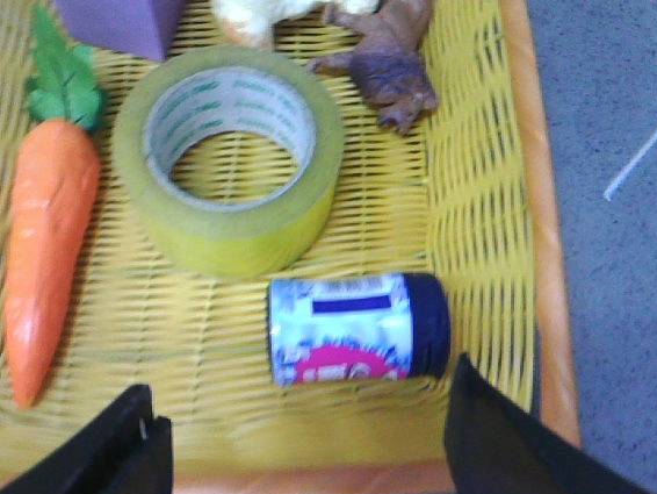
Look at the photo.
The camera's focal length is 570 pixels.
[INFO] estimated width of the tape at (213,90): 0.109 metres
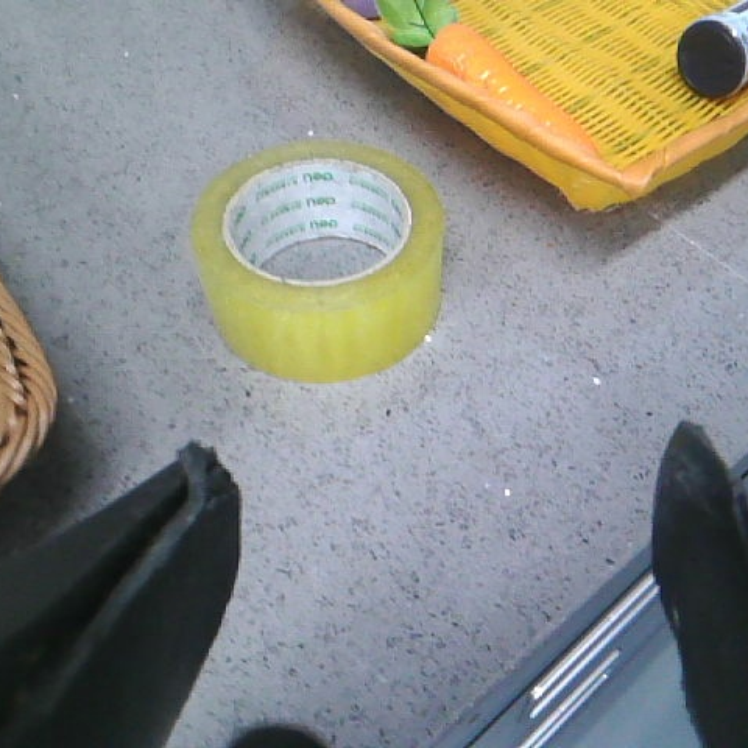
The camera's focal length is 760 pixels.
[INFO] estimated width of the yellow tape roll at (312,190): 0.101 metres
